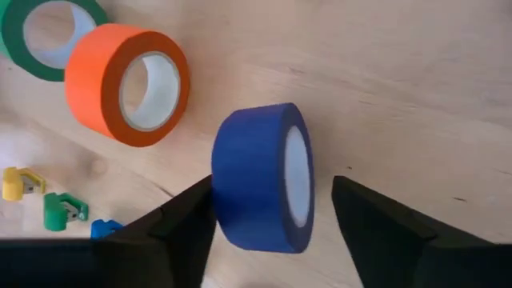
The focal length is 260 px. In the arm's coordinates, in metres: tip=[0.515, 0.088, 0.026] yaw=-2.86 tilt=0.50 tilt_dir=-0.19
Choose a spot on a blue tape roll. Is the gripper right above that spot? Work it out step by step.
Blue tape roll: pixel (256, 176)
Spot straight below the gripper: (279, 188)
Gap right in the picture: about 0.001 m
Gap up in the picture: about 0.012 m
Picture right, in the arm's axes = (cos(yaw), sin(yaw)) = (cos(-2.86), sin(-2.86)) = (-0.961, -0.278)
Picture up, in the arm's axes = (-sin(yaw), cos(yaw)) = (0.278, -0.961)
Move = gap right * picture right + gap up * picture up = 0.001 * (-0.961, -0.278) + 0.012 * (0.278, -0.961) = (0.002, -0.012) m
Target = tip + move = (0.515, 0.088) + (0.002, -0.012) = (0.517, 0.076) m
Length of the move = sqrt(0.002^2 + (-0.012)^2) = 0.012 m
Lined up (within 0.02 m)? 0.012 < 0.02, so yes
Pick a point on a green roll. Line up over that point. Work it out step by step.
Green roll: pixel (40, 32)
Spot straight below the gripper: (279, 188)
Gap right in the picture: about -0.157 m
Gap up in the picture: about 0.081 m
Picture right, in the arm's axes = (cos(yaw), sin(yaw)) = (cos(-2.86), sin(-2.86)) = (-0.961, -0.278)
Picture up, in the arm's axes = (-sin(yaw), cos(yaw)) = (0.278, -0.961)
Move = gap right * picture right + gap up * picture up = -0.157 * (-0.961, -0.278) + 0.081 * (0.278, -0.961) = (0.173, -0.034) m
Target = tip + move = (0.515, 0.088) + (0.173, -0.034) = (0.688, 0.054) m
Length of the move = sqrt(0.173^2 + (-0.034)^2) = 0.176 m
Lined up to begin with (within 0.02 m)? 0.176 >= 0.02, so no
